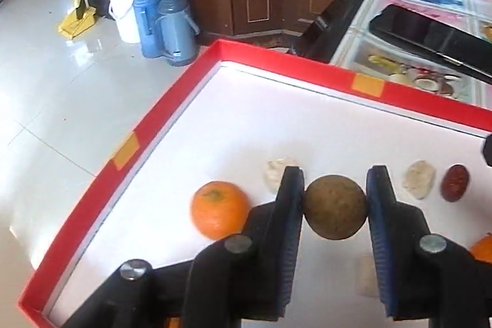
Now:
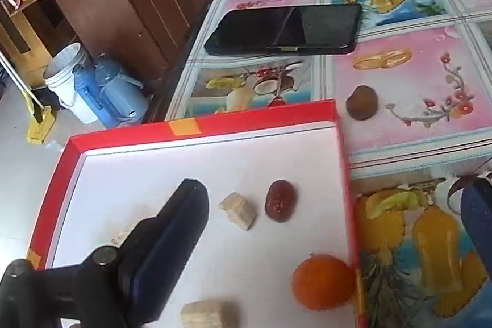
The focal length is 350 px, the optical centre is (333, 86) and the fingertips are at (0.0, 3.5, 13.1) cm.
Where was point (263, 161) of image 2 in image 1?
[428, 145]
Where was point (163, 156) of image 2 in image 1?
[324, 103]
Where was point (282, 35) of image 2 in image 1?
[446, 47]
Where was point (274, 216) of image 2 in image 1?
[449, 195]
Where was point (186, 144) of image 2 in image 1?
[355, 101]
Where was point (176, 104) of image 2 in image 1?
[338, 62]
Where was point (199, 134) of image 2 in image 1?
[376, 97]
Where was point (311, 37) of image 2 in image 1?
[472, 60]
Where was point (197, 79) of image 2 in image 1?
[359, 49]
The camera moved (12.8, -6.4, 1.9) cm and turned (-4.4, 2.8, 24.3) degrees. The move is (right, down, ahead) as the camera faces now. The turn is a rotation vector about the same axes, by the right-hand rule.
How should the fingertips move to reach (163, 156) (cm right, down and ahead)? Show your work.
Same point in image 1: (324, 103)
Lens distortion: too large to triangulate
Depth ≈ 27.0 cm
Right of the camera ≈ -14.5 cm
Down from the camera ≈ 6.0 cm
From the fingertips = (right, down, depth) - fingertips = (-14.5, 6.0, 27.0) - (0.0, 3.5, 13.1) = (-14.5, 2.5, 13.9) cm
Is that point where the fingertips would close? no
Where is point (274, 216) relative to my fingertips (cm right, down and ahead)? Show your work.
Same point in image 1: (449, 195)
Lens distortion: too large to triangulate
Depth ≈ 21.3 cm
Right of the camera ≈ -3.8 cm
Down from the camera ≈ 8.4 cm
From the fingertips = (right, down, depth) - fingertips = (-3.8, 8.4, 21.3) - (0.0, 3.5, 13.1) = (-3.8, 4.9, 8.2) cm
Is that point where the fingertips would close? no
